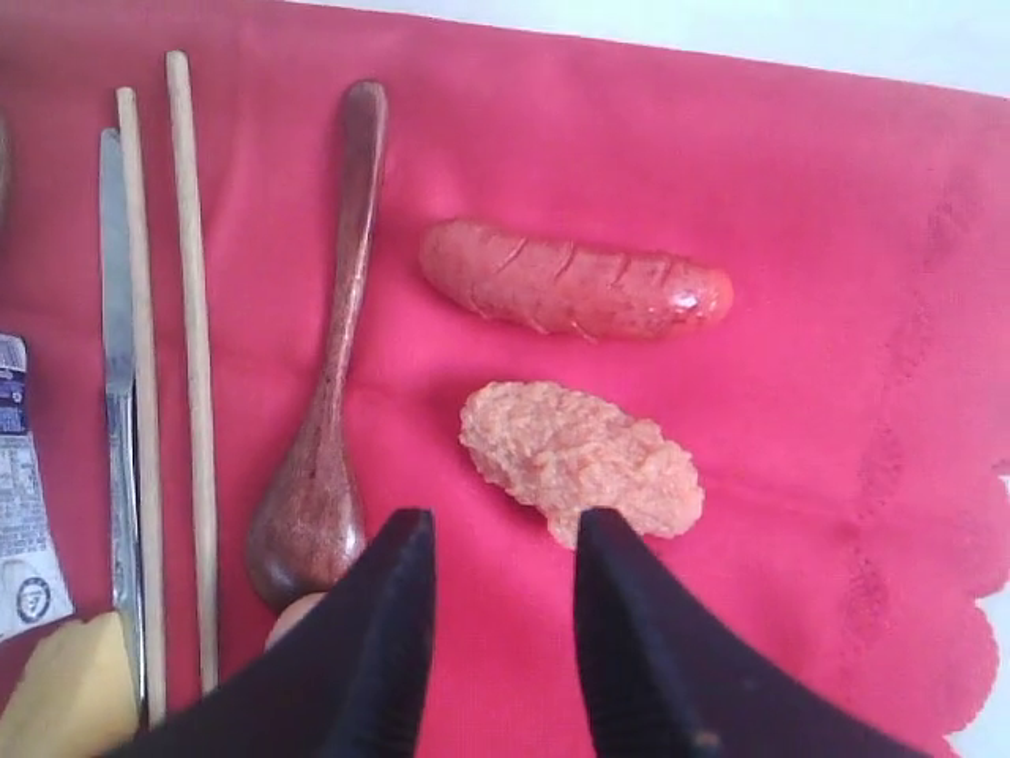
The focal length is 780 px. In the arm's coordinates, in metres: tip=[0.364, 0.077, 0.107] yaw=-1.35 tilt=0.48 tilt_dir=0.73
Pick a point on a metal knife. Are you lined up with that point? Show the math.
Metal knife: pixel (117, 285)
Spot straight below the gripper: (586, 493)
Gap right in the picture ≈ -0.174 m
Gap up in the picture ≈ 0.063 m
Picture right, in the arm's axes = (cos(yaw), sin(yaw)) = (cos(-1.35), sin(-1.35)) = (0.219, -0.976)
Picture up, in the arm's axes = (-sin(yaw), cos(yaw)) = (0.976, 0.219)
Move = gap right · picture right + gap up · picture up = -0.174 · (0.219, -0.976) + 0.063 · (0.976, 0.219) = (0.023, 0.184) m
Target = tip + move = (0.364, 0.077) + (0.023, 0.184) = (0.387, 0.261) m
Length of the move = √(0.023² + 0.184²) = 0.185 m
Lined up (within 0.02 m)? 0.185 ≥ 0.02, so no
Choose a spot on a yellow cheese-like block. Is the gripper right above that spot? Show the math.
Yellow cheese-like block: pixel (71, 709)
Spot straight below the gripper: (586, 493)
Gap right in the picture ≈ -0.154 m
Gap up in the picture ≈ -0.072 m
Picture right, in the arm's axes = (cos(yaw), sin(yaw)) = (cos(-1.35), sin(-1.35)) = (0.219, -0.976)
Picture up, in the arm's axes = (-sin(yaw), cos(yaw)) = (0.976, 0.219)
Move = gap right · picture right + gap up · picture up = -0.154 · (0.219, -0.976) + (-0.072) · (0.976, 0.219) = (-0.104, 0.135) m
Target = tip + move = (0.364, 0.077) + (-0.104, 0.135) = (0.260, 0.212) m
Length of the move = √((-0.104)² + 0.135²) = 0.170 m
Lined up (within 0.02 m)? 0.170 ≥ 0.02, so no
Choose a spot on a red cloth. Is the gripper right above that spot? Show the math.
Red cloth: pixel (840, 411)
Spot straight below the gripper: (586, 493)
Gap right in the picture ≈ 0.069 m
Gap up in the picture ≈ 0.024 m
Picture right, in the arm's axes = (cos(yaw), sin(yaw)) = (cos(-1.35), sin(-1.35)) = (0.219, -0.976)
Picture up, in the arm's axes = (-sin(yaw), cos(yaw)) = (0.976, 0.219)
Move = gap right · picture right + gap up · picture up = 0.069 · (0.219, -0.976) + 0.024 · (0.976, 0.219) = (0.039, -0.062) m
Target = tip + move = (0.364, 0.077) + (0.039, -0.062) = (0.403, 0.015) m
Length of the move = √(0.039² + (-0.062)²) = 0.073 m
Lined up (within 0.02 m)? 0.073 ≥ 0.02, so no
